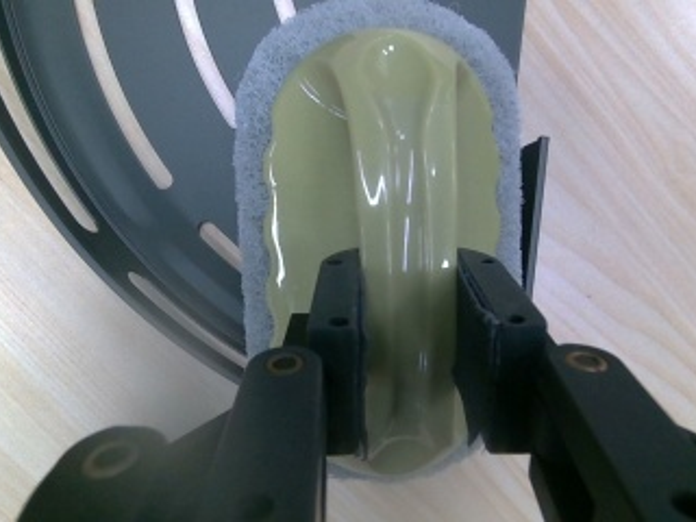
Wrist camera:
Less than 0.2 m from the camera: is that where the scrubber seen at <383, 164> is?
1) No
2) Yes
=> 2
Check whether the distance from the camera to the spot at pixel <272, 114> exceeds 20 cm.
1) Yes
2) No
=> 2
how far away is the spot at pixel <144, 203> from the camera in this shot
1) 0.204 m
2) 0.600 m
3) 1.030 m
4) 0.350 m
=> 1
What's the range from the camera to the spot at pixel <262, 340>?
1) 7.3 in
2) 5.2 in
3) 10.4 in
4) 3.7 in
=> 2
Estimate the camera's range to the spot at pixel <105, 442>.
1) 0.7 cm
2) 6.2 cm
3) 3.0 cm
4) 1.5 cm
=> 2
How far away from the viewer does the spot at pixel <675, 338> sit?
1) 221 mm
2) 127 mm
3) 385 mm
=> 1
